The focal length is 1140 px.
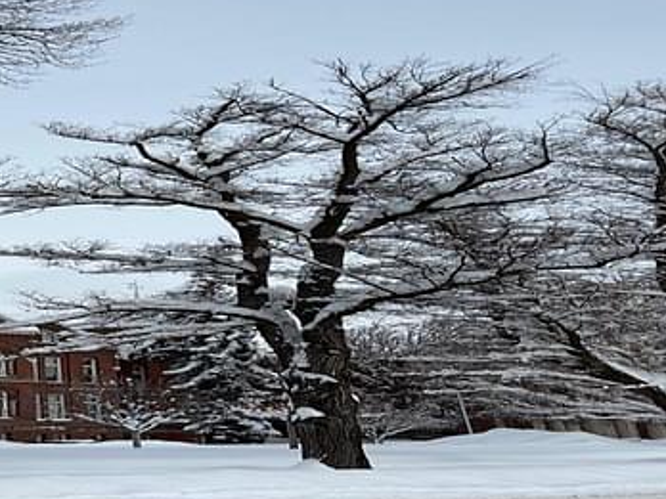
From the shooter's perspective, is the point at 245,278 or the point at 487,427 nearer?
the point at 245,278

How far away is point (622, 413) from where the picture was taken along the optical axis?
68.7ft

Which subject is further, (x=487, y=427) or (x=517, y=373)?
(x=487, y=427)

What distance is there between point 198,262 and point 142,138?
1.59 m

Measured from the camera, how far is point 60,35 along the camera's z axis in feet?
17.4

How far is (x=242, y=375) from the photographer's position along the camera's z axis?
1323 inches

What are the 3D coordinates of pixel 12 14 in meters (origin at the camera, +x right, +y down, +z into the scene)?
(-1.45, -1.06, 4.98)

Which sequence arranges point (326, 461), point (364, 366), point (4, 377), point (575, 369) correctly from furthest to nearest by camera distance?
point (4, 377)
point (364, 366)
point (575, 369)
point (326, 461)

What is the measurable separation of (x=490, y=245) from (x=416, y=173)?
118 centimetres

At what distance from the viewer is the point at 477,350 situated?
1901 cm

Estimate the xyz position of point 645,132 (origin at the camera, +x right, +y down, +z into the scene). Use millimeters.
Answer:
(4184, -1619, 17025)

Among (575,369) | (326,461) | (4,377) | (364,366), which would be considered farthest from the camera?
(4,377)

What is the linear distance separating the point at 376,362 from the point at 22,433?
18.3m

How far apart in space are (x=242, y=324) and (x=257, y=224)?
128cm

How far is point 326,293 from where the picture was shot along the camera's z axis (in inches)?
518

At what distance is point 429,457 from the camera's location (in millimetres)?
17545

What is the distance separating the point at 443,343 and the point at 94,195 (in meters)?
9.55

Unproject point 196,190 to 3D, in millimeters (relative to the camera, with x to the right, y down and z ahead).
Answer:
(-1616, -680, 13023)

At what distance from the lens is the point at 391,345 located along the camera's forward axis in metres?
38.3

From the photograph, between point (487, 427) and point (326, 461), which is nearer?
point (326, 461)

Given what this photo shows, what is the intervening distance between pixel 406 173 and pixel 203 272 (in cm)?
257

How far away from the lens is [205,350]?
35.1 m

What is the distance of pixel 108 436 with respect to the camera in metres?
46.1
